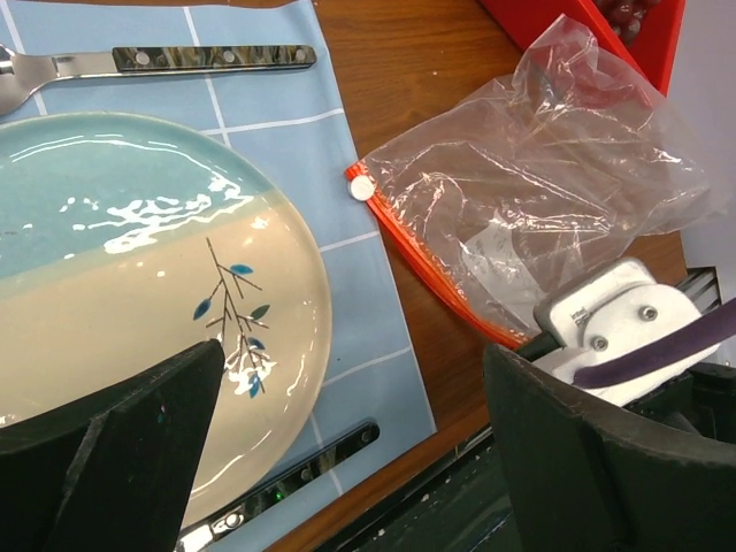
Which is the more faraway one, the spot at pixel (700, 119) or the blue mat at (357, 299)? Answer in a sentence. I think the spot at pixel (700, 119).
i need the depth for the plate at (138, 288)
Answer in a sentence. That's 0.223 m.
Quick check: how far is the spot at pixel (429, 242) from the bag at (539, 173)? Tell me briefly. 0.104 m or so.
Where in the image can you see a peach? I can't see the peach here.
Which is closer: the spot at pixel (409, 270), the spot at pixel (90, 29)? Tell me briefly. The spot at pixel (90, 29).
